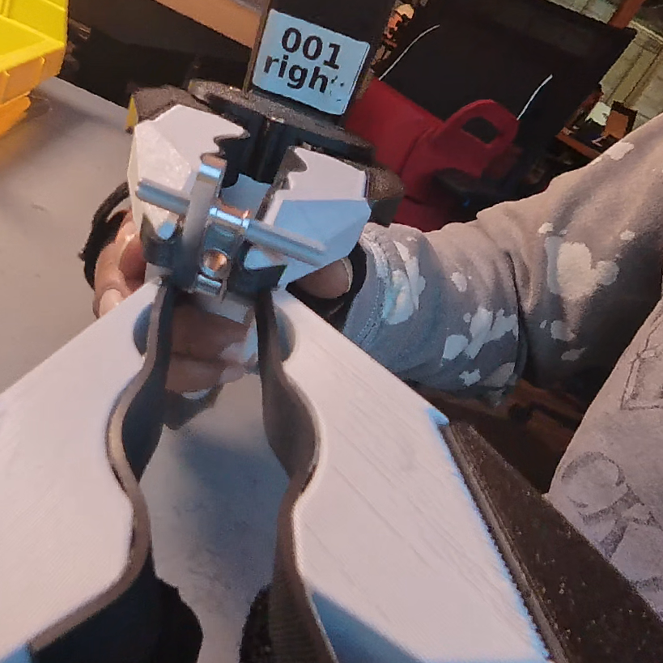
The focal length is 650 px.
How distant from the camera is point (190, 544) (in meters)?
0.245

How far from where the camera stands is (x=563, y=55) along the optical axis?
54.49 inches

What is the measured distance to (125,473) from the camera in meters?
0.082

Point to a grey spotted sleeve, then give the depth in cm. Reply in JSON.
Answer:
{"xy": [500, 305], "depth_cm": 42.6}

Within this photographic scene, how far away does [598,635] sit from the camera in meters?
0.071

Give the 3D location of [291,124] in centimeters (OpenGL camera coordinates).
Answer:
(-1.6, 7.0, -22.5)

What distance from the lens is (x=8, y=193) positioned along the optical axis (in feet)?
1.306

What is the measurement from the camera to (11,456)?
82mm

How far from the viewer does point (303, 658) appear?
0.234 ft

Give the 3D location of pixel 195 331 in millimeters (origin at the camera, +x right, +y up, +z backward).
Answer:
(-52, 0, -235)

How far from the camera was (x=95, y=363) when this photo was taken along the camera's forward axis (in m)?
0.102
